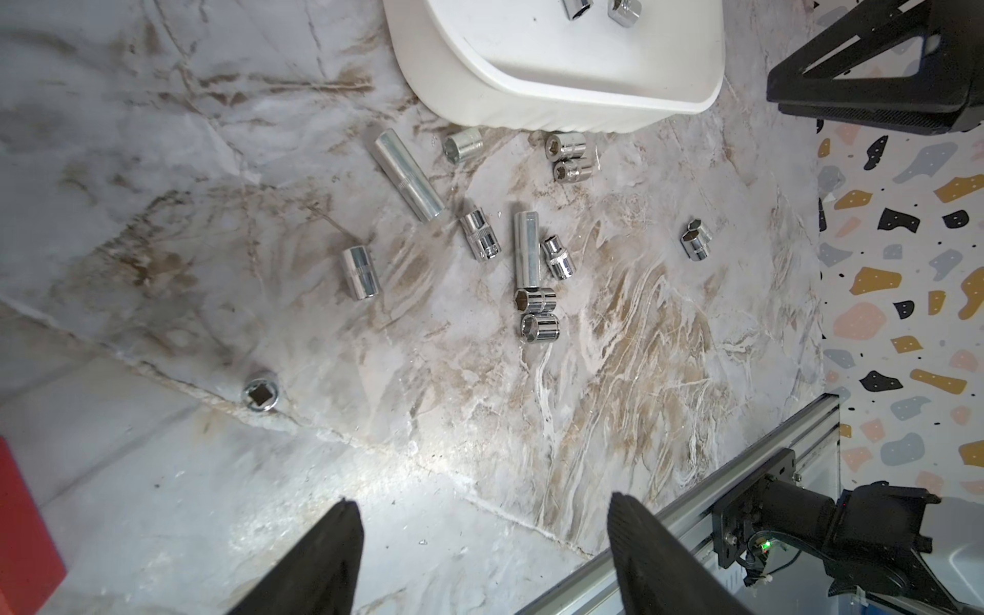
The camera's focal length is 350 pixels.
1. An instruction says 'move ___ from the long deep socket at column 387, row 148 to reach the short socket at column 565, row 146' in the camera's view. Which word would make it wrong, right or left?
Left
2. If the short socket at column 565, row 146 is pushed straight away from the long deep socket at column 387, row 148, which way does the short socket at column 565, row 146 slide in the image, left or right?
Right
